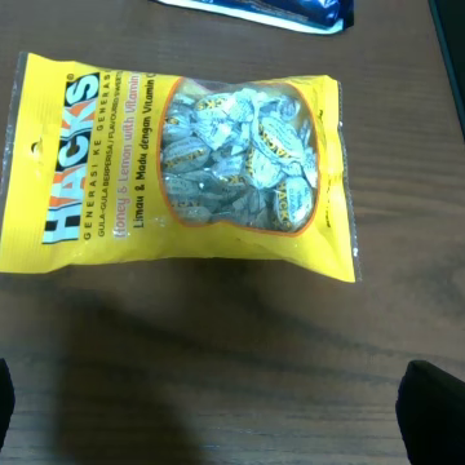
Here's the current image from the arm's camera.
**Question:** If the camera image were mistakenly flipped horizontally, would the blue Oreo pack appear to the right or left of the gripper?
[1] left [2] right
**Answer:** 1

**Question:** Which edge of the image, left or right, is the blue Oreo pack closer to than the gripper is?
[1] left [2] right
**Answer:** 2

